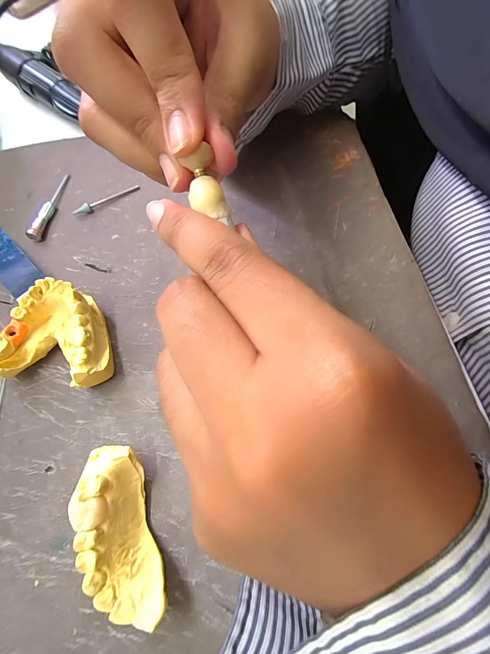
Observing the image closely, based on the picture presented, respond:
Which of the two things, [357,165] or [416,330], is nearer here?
[416,330]

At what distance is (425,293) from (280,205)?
111 mm

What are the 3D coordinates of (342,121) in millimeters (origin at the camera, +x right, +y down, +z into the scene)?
(79, -165, 256)

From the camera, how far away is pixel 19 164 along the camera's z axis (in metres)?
0.248

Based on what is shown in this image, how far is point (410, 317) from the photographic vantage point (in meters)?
0.191

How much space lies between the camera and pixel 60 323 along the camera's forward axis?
0.611ft

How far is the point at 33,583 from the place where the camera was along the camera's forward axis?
0.496 ft

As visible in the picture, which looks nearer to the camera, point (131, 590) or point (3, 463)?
point (131, 590)

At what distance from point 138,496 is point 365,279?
17.3 centimetres

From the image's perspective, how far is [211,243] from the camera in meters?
0.089

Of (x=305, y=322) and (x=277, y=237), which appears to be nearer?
(x=305, y=322)

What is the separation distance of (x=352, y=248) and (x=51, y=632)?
0.249 metres

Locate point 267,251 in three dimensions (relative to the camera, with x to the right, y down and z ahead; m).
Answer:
(0.015, -0.050, 0.213)

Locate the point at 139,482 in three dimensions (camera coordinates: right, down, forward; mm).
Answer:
(-50, 74, 157)

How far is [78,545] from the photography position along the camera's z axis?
13.2 cm

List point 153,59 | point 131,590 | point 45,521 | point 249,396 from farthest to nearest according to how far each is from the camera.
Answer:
point 45,521
point 131,590
point 153,59
point 249,396

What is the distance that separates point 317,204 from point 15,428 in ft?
0.749

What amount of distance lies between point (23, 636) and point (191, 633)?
2.88 inches

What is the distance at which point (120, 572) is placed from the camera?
0.451 ft

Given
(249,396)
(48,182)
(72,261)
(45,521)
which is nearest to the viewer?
(249,396)

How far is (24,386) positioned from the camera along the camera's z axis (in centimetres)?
18.5

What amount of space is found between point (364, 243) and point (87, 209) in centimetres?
19.1

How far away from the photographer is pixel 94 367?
169 mm
